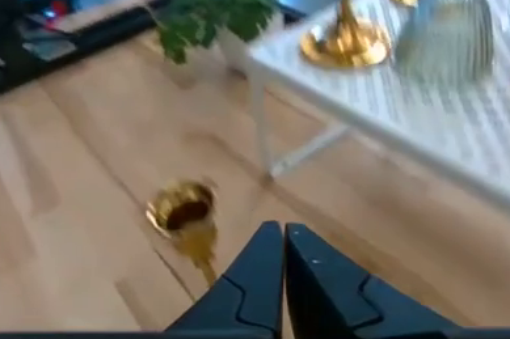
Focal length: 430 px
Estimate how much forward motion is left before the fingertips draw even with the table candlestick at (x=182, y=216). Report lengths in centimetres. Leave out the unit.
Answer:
8.3
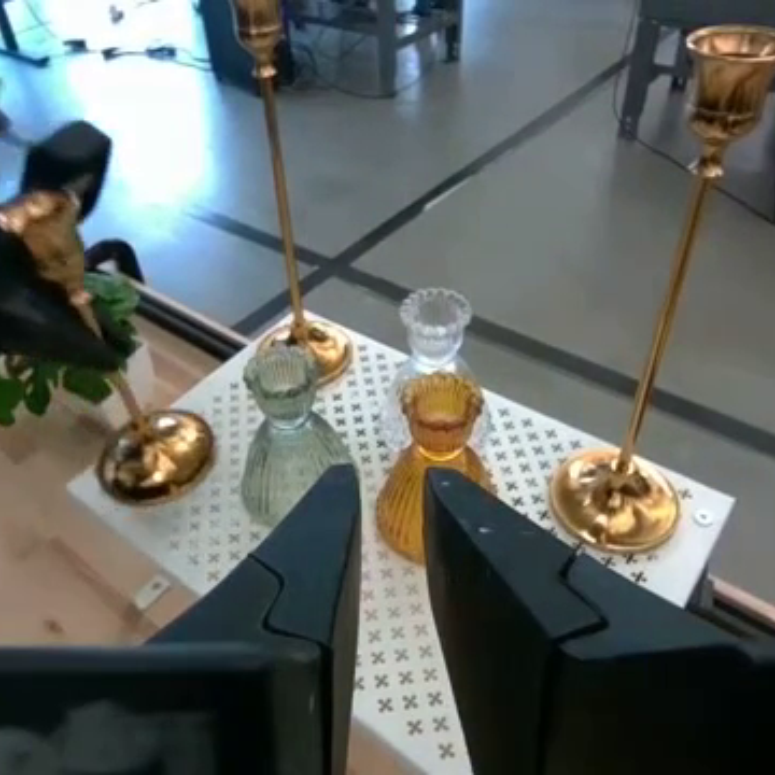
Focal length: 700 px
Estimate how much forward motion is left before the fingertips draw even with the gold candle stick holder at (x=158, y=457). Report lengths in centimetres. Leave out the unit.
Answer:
27.1
